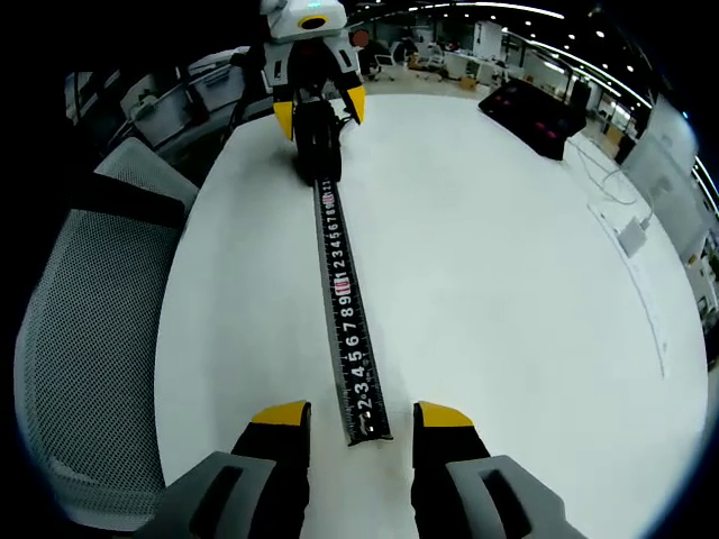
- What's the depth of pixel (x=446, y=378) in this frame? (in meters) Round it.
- It's about 0.14 m away.
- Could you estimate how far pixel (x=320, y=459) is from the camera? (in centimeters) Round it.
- 12 cm, roughly.
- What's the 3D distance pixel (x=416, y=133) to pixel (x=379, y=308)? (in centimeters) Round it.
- approx 27 cm
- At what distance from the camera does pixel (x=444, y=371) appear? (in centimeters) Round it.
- Somewhere near 14 cm.
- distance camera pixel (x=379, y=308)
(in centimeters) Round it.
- I'd estimate 17 cm.
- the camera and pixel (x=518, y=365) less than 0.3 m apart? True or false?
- True
